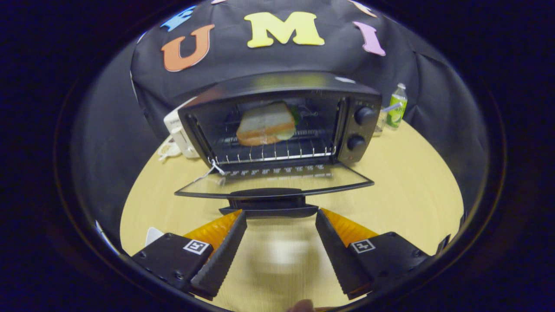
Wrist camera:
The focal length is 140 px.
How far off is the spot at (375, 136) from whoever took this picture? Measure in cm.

37.2 cm

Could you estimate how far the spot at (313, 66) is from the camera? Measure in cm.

47.4 cm

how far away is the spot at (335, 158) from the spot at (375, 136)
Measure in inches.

9.3 in

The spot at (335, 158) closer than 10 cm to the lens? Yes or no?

no

